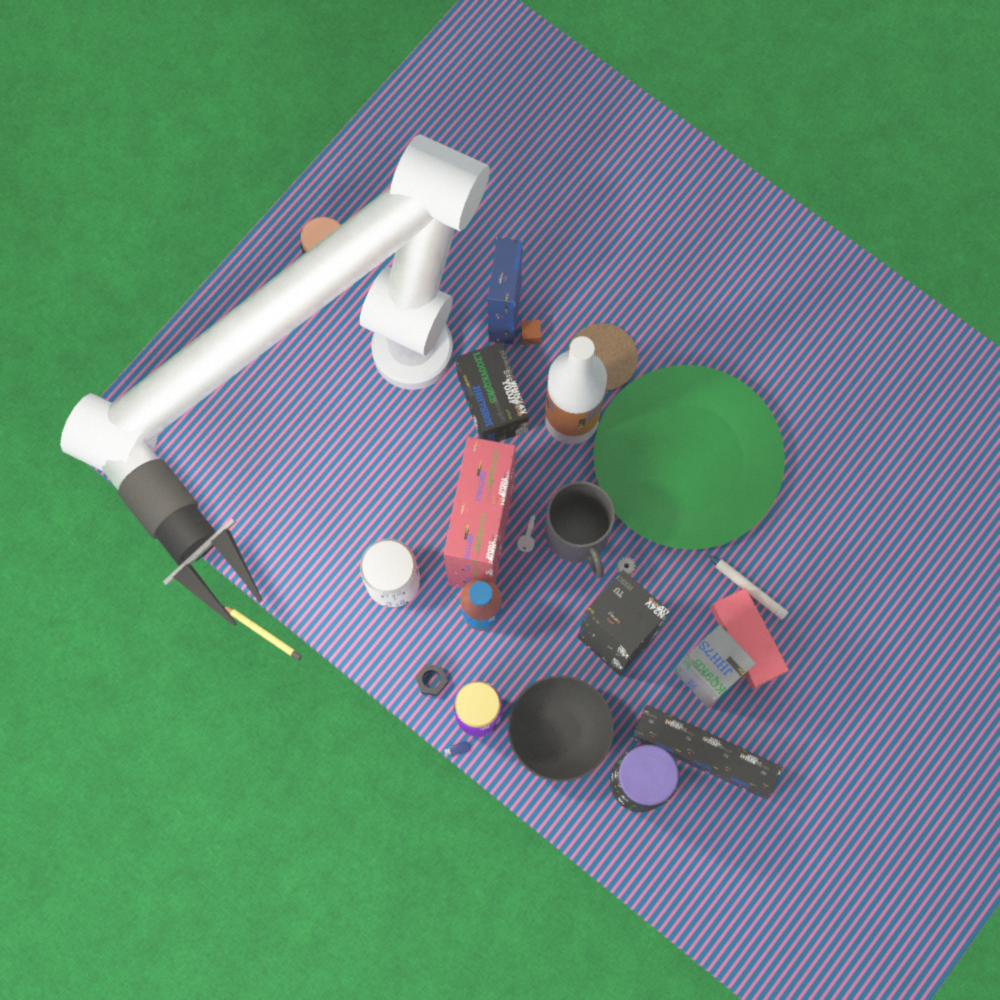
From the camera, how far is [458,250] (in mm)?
2317

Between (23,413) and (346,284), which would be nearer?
(346,284)

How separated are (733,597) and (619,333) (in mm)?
414

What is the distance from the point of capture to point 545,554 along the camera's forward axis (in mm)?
2210

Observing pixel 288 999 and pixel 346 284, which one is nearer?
pixel 346 284

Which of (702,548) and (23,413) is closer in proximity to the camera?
(702,548)

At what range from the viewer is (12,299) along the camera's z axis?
128.63 inches

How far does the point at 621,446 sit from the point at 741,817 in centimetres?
53.1

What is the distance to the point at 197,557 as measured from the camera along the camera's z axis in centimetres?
206.8

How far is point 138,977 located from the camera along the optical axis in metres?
2.95

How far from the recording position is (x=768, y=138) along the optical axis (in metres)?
3.35

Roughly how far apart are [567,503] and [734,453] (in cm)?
24.5

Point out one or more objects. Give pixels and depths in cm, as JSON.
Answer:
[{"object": "key", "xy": [527, 538], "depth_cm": 221.2}, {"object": "cube", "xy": [531, 332], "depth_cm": 225.9}]

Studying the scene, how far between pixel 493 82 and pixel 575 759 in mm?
1005

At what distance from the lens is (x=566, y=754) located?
7.022 feet

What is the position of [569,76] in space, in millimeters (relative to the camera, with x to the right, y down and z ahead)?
(104, -631, 2382)

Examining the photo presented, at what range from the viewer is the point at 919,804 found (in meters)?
2.13

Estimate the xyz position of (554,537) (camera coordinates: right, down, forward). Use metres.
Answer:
(0.072, 0.050, 2.126)
